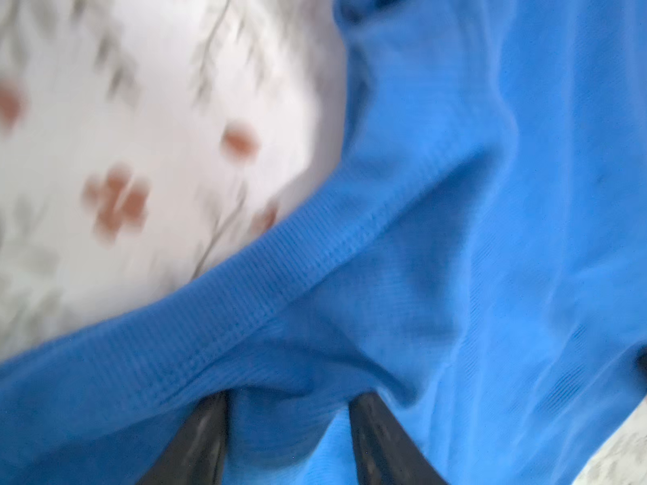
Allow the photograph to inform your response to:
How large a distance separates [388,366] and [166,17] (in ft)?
0.402

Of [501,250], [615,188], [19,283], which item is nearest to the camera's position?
[19,283]

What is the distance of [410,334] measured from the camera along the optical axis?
100 mm

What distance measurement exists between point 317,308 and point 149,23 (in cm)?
9.3

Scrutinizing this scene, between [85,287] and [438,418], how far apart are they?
0.150m

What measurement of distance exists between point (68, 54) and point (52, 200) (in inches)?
1.39

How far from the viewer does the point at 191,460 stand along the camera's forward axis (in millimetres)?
60

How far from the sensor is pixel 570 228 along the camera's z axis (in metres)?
0.142

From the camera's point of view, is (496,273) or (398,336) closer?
(398,336)

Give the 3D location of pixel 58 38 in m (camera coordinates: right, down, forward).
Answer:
(-0.066, -0.048, 0.060)

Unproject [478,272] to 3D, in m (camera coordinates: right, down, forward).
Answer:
(0.062, 0.011, 0.118)

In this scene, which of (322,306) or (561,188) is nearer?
(322,306)

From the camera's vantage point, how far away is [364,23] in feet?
0.284

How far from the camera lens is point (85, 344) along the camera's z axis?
70 mm

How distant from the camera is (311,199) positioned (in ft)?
0.299

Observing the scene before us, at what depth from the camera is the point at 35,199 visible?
2.46 inches

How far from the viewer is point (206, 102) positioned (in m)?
0.078

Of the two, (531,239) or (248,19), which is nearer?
(248,19)

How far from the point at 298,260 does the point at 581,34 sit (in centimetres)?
13.6

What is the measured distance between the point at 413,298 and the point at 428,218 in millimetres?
26

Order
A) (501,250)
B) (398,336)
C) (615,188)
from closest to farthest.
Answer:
1. (398,336)
2. (501,250)
3. (615,188)

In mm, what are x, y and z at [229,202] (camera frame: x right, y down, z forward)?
(-31, -12, 85)

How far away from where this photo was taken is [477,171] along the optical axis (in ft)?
0.310
